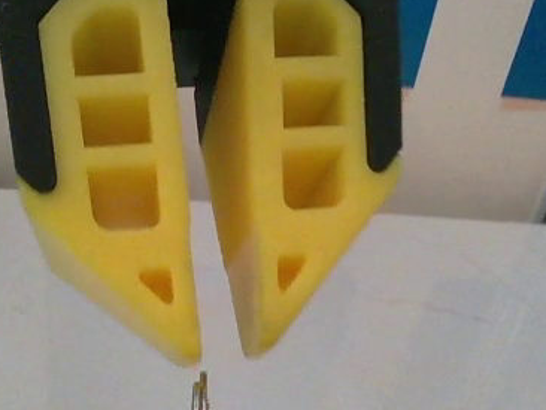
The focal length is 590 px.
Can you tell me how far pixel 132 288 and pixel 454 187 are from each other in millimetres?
733

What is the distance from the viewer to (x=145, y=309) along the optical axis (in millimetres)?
86

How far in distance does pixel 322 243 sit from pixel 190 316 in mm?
25

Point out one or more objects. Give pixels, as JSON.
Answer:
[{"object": "thin silvery keyring", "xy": [199, 404]}]

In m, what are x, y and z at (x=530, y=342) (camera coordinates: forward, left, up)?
(0.494, -0.205, -0.111)

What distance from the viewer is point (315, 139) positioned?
9.7cm

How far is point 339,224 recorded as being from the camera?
0.319 feet

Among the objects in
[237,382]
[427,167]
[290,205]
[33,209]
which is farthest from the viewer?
[427,167]

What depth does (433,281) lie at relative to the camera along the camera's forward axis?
1.836 ft

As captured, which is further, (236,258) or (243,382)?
(243,382)

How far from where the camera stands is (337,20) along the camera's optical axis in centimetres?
10.0

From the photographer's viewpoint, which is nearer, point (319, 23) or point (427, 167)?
point (319, 23)

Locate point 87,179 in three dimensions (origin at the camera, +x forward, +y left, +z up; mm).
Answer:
(85, 28, 4)

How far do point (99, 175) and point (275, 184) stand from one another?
0.091ft

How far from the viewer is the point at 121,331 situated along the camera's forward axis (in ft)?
1.329

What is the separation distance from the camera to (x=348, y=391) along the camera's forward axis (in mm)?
395

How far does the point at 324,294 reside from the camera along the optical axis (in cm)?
50.6

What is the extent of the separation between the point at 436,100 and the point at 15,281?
512 millimetres
